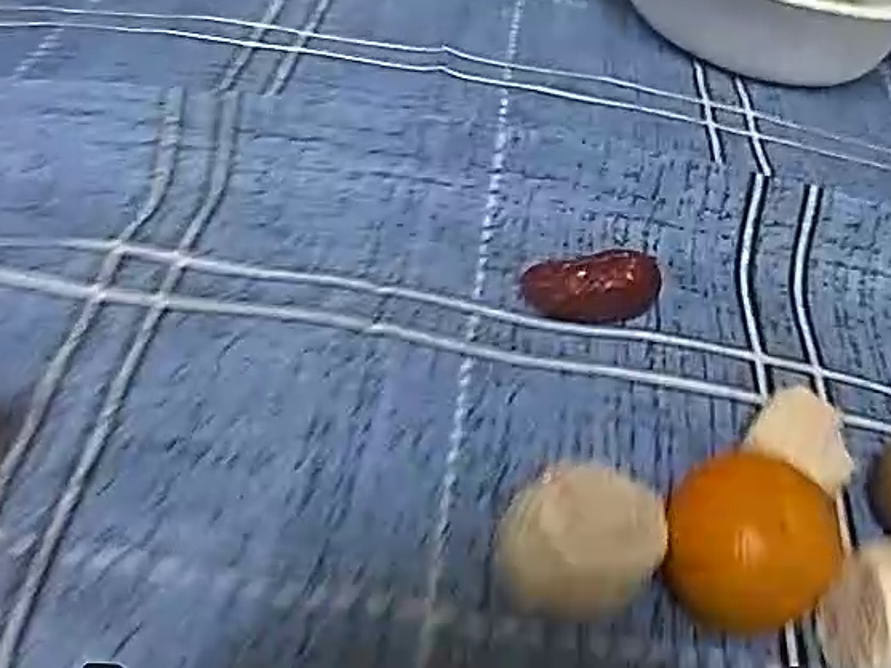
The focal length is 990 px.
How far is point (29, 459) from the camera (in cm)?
18.3
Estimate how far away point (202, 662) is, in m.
0.158
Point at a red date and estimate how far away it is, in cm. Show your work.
Pixel: (603, 285)
Edge pixels: (527, 300), (661, 279)
Size in pixels = √((661 − 527)² + (300 − 279)²) = 136 px
Physical size ≈ 3.2 cm
Distance = focal length × physical size / size in pixels = 990 × 3.2 / 136 = 23.3 cm
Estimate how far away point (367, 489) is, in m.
0.186
